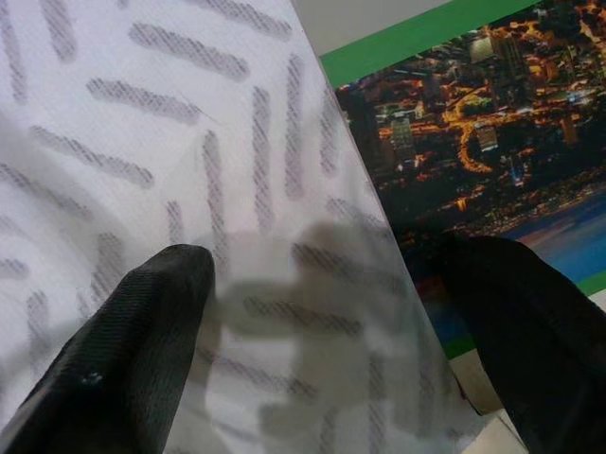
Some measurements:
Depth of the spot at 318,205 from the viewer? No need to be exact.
101 millimeters.
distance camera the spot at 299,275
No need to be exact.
102 millimeters.
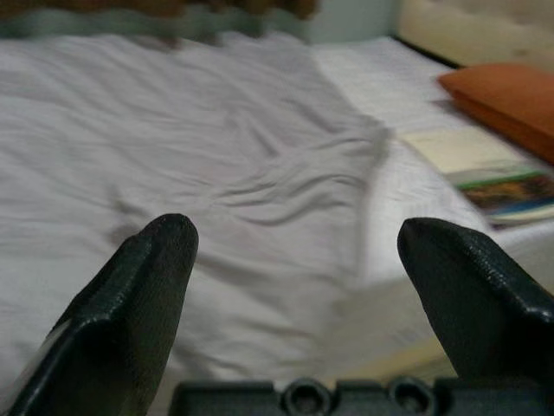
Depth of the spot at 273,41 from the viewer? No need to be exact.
1062 millimeters.
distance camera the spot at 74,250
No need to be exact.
417 millimeters.
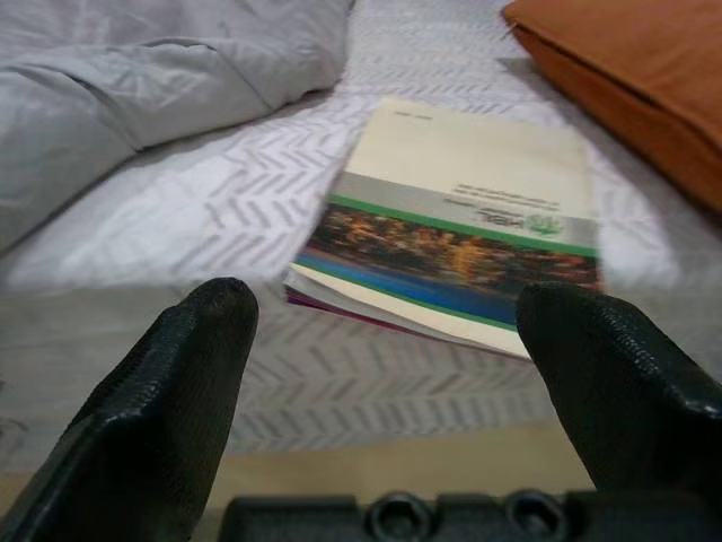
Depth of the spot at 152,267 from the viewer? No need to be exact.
302 millimeters.
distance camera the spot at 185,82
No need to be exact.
379 millimeters.
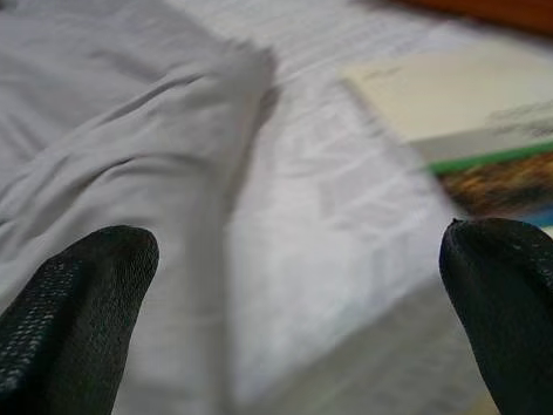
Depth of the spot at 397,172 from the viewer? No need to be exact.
375 millimeters.
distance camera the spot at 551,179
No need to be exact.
361 millimeters.
